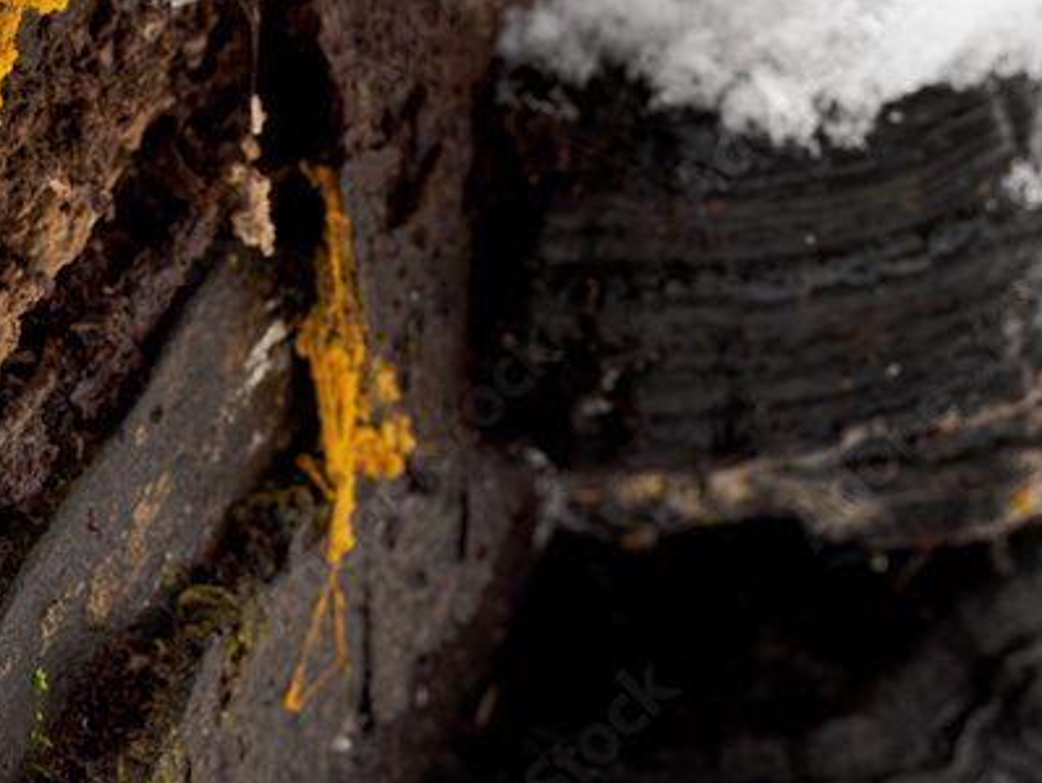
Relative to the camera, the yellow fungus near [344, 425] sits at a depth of 57 centimeters.
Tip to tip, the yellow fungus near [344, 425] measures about 11 centimeters.
